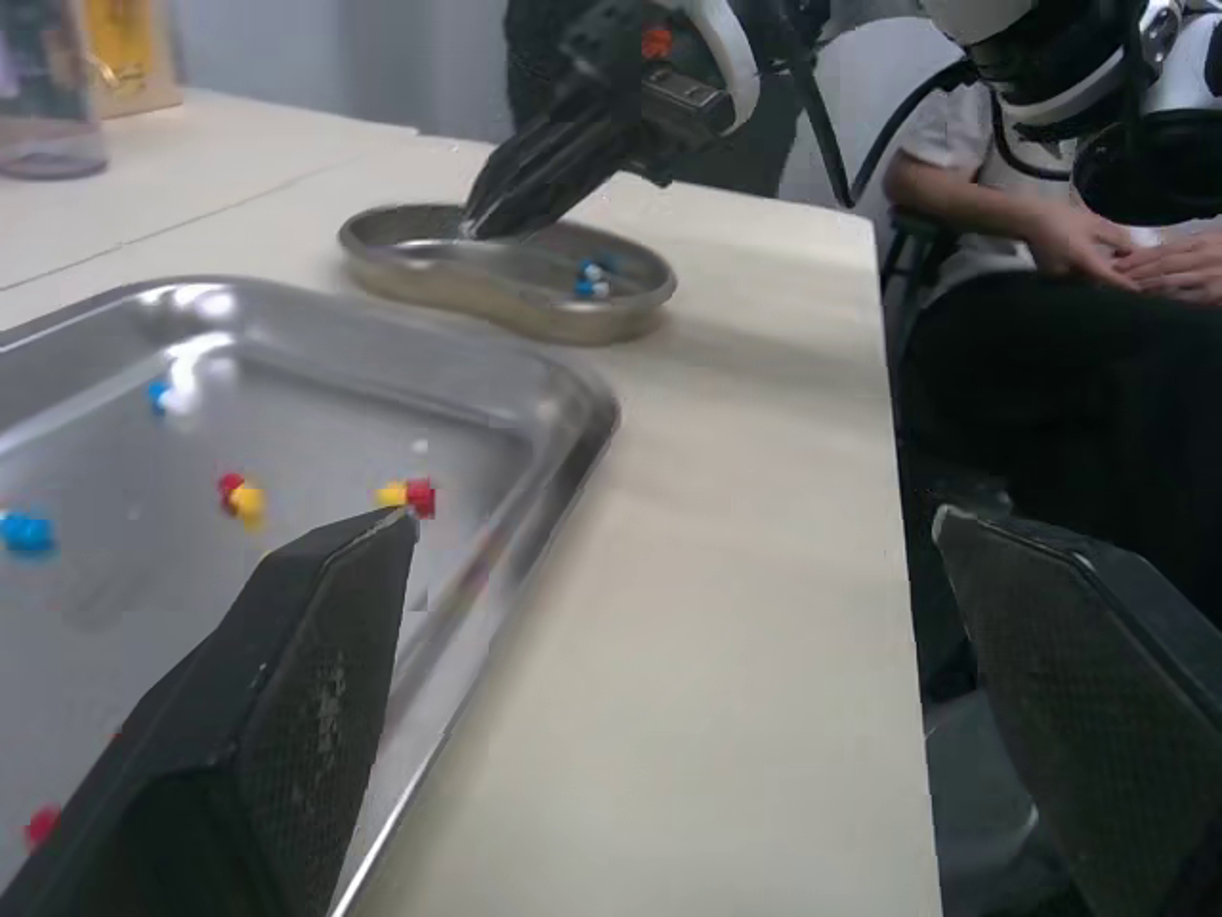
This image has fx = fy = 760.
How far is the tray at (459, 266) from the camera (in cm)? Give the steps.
Physical size ≈ 15.6 cm
Edge pixels: (347, 250), (668, 298)
Size in the image = √((668 - 347)² + (298 - 250)²) = 325 px
Distance = focal length × physical size / size in the image = 760 × 15.6 / 325 = 36.5 cm
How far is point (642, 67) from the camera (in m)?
0.261
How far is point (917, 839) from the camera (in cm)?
17.2
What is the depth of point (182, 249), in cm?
39.7
